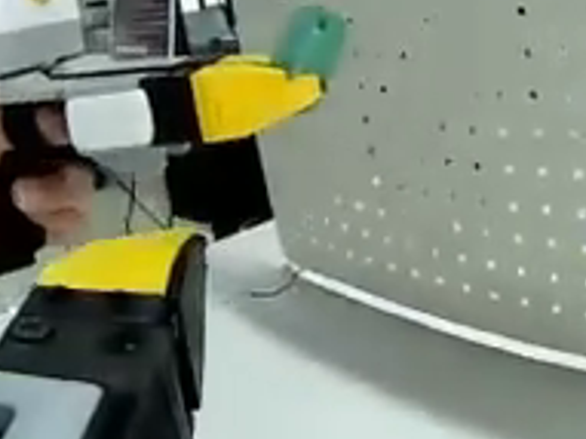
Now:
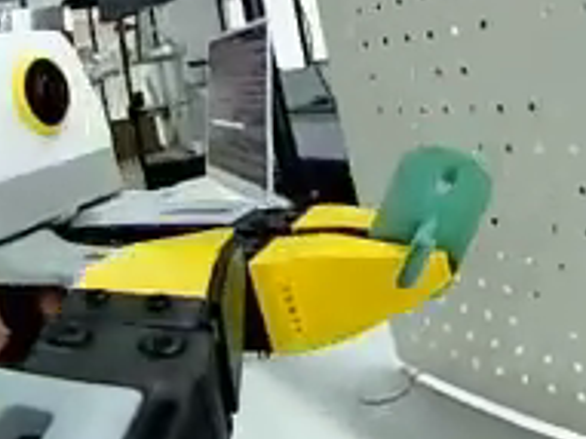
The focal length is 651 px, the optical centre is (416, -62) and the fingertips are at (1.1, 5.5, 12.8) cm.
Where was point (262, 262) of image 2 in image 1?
[200, 75]
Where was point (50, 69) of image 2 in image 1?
out of view
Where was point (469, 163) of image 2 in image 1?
[336, 17]
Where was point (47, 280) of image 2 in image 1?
[43, 97]
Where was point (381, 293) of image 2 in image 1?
[276, 96]
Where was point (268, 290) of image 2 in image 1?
[203, 98]
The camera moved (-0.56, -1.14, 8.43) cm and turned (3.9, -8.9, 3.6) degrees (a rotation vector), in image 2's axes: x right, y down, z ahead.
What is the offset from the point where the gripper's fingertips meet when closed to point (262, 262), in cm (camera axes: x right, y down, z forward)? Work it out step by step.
Match in image 1: (200, 75)
Lens distortion: too large to triangulate
Depth by eye ≈ 13.8 cm
Right of the camera ≈ -3.7 cm
Down from the camera ≈ 7.7 cm
Offset = (right, down, depth) - fingertips = (-3.7, 7.7, 13.8) - (1.1, 5.5, 12.8) = (-4.8, 2.2, 1.0) cm
Between the fingers? no
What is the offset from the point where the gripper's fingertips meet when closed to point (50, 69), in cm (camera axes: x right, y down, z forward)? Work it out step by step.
Match in image 1: out of view, so can't triangulate
Depth by eye ≈ 18.5 cm
Right of the camera ≈ -11.9 cm
Down from the camera ≈ 4.2 cm
Offset = (right, down, depth) - fingertips = (-11.9, 4.2, 18.5) - (1.1, 5.5, 12.8) = (-13.0, -1.3, 5.7) cm
Between the fingers? no
